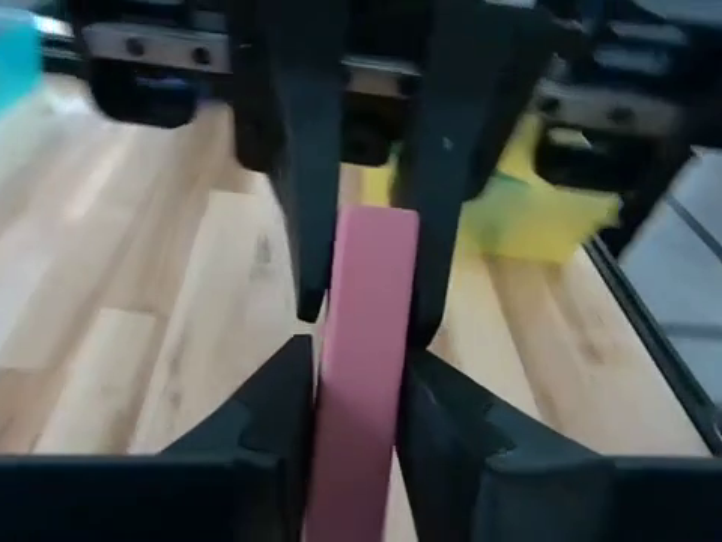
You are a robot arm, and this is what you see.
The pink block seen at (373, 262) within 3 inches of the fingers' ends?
yes
